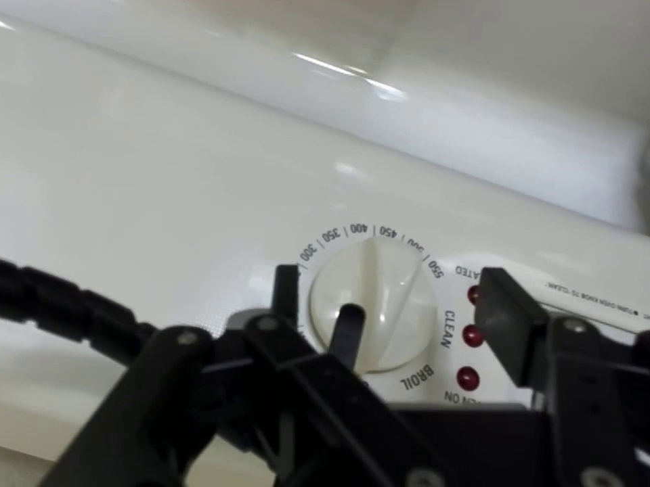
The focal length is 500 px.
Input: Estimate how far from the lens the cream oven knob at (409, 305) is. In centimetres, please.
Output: about 19.8 cm
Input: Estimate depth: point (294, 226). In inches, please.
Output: about 8.2 in
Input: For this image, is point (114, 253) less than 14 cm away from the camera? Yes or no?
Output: no
